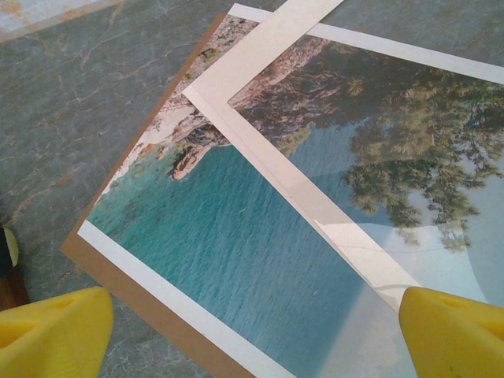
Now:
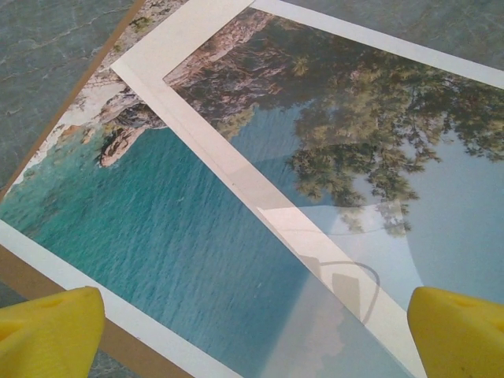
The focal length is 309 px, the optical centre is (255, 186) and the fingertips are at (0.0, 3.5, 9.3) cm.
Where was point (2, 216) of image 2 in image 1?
[92, 220]
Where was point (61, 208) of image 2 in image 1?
[139, 215]
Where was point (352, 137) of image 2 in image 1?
[407, 153]
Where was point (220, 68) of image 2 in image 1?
[279, 91]
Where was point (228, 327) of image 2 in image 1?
[285, 330]
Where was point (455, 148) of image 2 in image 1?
out of view
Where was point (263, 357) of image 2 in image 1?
[318, 362]
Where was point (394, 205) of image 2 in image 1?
[452, 220]
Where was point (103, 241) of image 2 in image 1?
[174, 245]
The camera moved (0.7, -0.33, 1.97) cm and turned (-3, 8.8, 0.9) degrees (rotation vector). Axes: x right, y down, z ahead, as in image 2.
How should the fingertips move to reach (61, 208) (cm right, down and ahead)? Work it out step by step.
In image 1: (139, 215)
Lens distortion: small, but there's too little parallax to triangulate reliably
Estimated depth: about 24.5 cm
Right of the camera: about -15.6 cm
Down from the camera: about 1.8 cm
Offset = (right, down, depth) - fingertips = (-15.6, 1.8, 24.5) - (0.0, 3.5, 9.3) = (-15.6, -1.7, 15.2) cm
Between the fingers? no
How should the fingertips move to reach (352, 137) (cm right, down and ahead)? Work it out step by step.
In image 1: (407, 153)
Lens distortion: small
Corrected for the turn = (407, 153) rotated by (3, -8.8, -0.9) degrees = (352, 137)
Disparity in x = 352 - 352 = 0 px, too small to triangulate
Estimated depth: about 23.3 cm
Right of the camera = (x - centre x) * depth / focal length = (352 - 255) * 23.3 / 309 = 7.3 cm
Down from the camera = (y - centre y) * depth / focal length = (137 - 186) * 23.3 / 309 = -3.7 cm
Offset = (right, down, depth) - fingertips = (7.3, -3.7, 23.3) - (0.0, 3.5, 9.3) = (7.3, -7.2, 14.0) cm
Between the fingers? no
